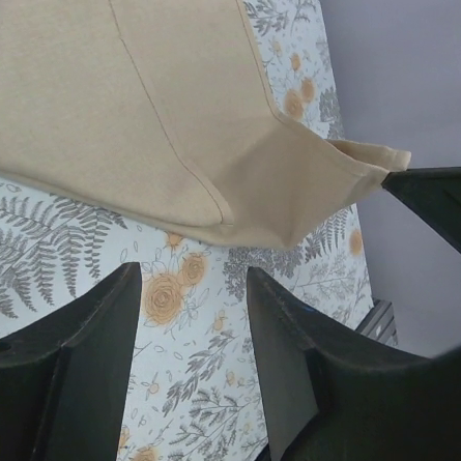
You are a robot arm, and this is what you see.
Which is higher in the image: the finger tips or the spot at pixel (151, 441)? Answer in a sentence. The finger tips are higher in the image.
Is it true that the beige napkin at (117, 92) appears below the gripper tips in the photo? No.
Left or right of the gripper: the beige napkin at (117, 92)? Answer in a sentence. The beige napkin at (117, 92) lies to the gripper's left.
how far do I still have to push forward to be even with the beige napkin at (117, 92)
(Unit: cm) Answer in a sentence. To be level with the beige napkin at (117, 92), the gripper must still advance 19.7 centimetres.
